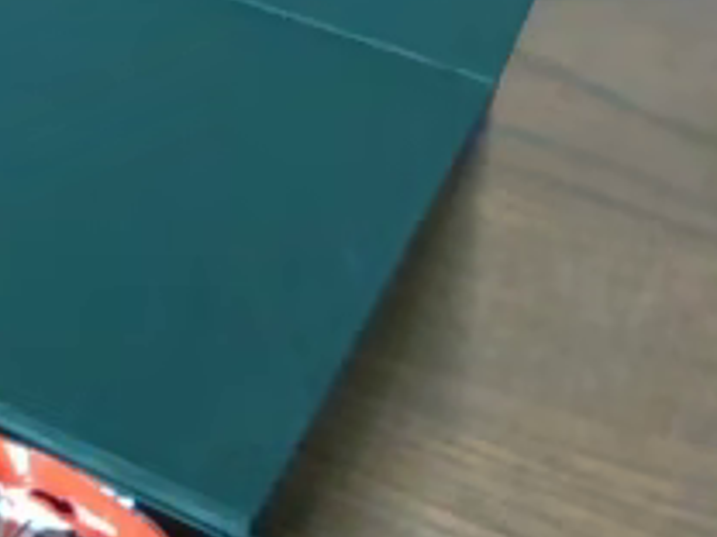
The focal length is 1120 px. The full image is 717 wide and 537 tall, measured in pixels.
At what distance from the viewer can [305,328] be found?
0.980 feet

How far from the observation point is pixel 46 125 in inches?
13.39

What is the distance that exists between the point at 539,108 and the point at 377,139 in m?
0.059

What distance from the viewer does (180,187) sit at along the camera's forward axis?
328mm

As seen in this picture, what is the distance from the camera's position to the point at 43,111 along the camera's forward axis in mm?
343

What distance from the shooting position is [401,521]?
34.1 centimetres

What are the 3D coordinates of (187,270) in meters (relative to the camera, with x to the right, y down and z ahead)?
(-0.048, 0.001, 0.307)

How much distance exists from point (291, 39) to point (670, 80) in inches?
4.78

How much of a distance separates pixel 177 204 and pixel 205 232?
0.044 feet

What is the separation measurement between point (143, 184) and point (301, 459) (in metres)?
0.098

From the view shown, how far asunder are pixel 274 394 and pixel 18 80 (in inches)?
5.63

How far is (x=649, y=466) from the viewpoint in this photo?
0.341 meters

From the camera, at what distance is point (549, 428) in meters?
0.347

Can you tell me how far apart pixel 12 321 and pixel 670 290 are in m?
0.198

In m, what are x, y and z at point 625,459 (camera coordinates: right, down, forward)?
(0.079, 0.058, 0.342)

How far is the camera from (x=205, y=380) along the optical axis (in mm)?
284

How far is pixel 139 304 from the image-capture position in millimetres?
298

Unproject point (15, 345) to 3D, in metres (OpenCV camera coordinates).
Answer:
(-0.090, 0.020, 0.284)
